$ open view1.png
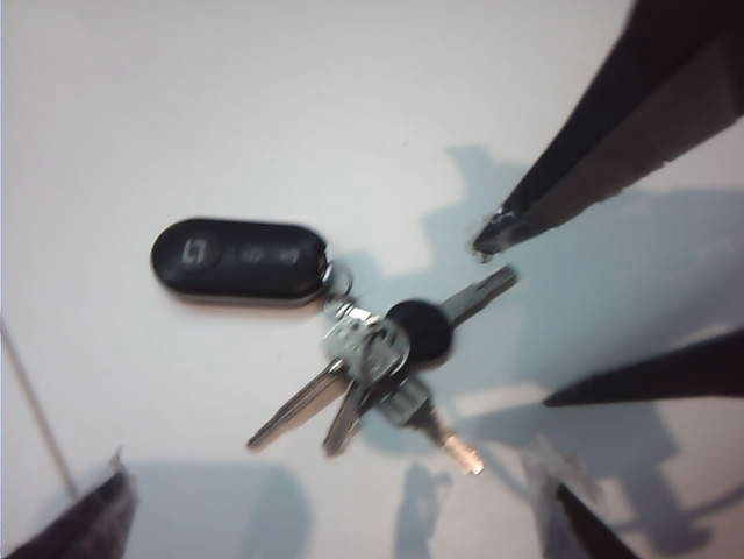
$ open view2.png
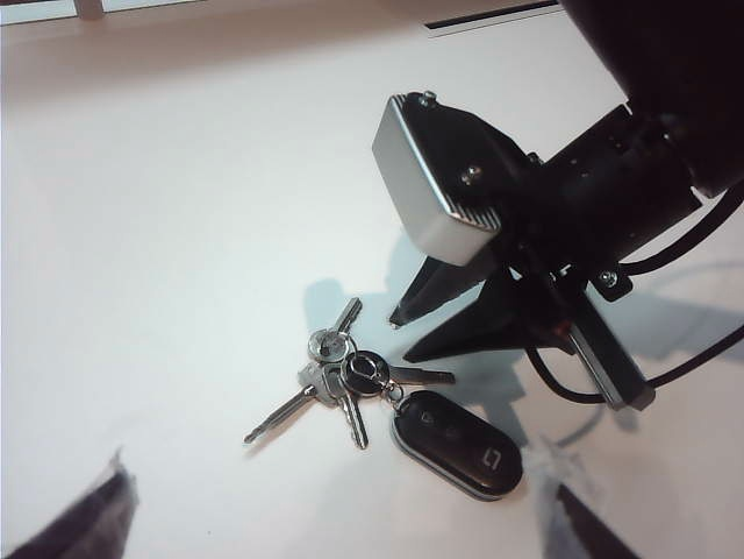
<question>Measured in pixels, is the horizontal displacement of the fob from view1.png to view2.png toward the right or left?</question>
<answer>right</answer>
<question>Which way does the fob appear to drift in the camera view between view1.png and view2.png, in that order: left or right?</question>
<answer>right</answer>
